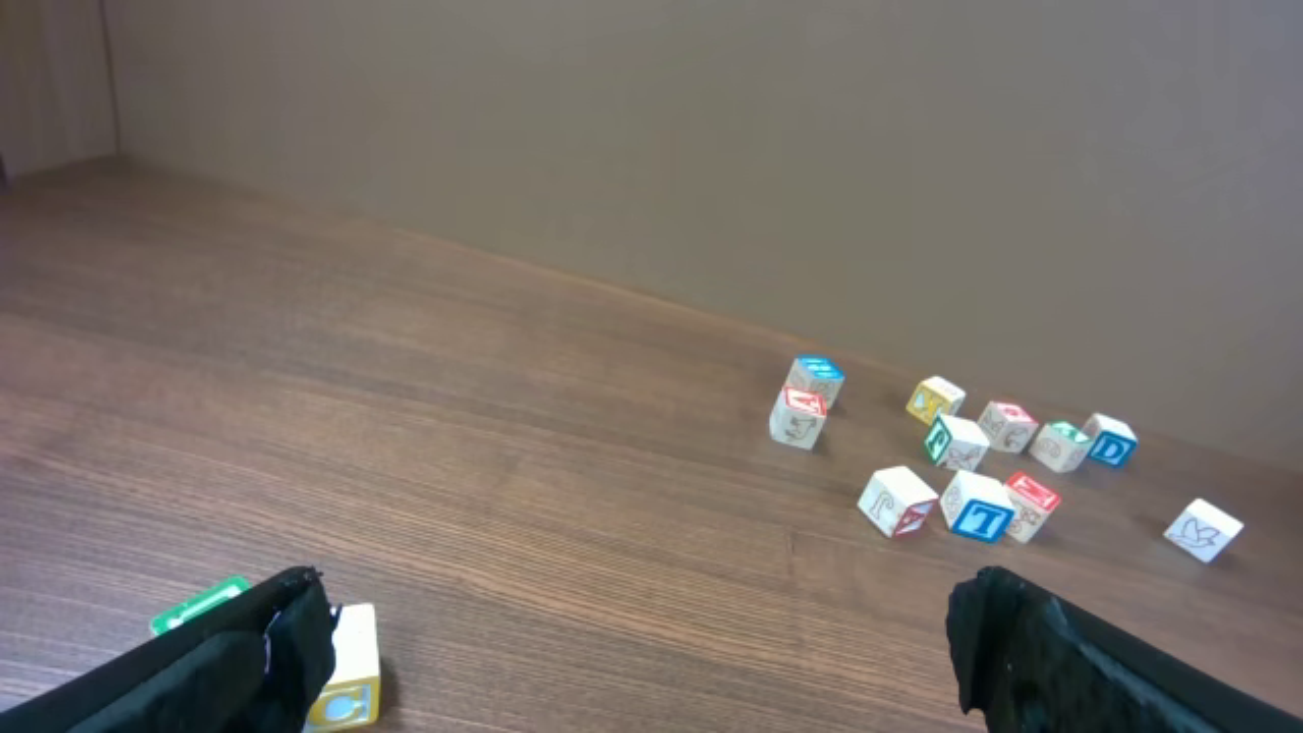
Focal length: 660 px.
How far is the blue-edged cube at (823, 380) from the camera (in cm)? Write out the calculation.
Physical size ≈ 3.9 cm
Endpoints: (795, 365), (839, 389)
Size in the image = √((839 − 795)² + (389 − 365)²) = 50 px
Depth = focal length × physical size / size in the image = 660 × 3.9 / 50 = 51.5 cm
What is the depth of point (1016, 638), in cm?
8.3
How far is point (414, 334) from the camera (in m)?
0.462
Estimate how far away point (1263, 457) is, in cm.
64.9
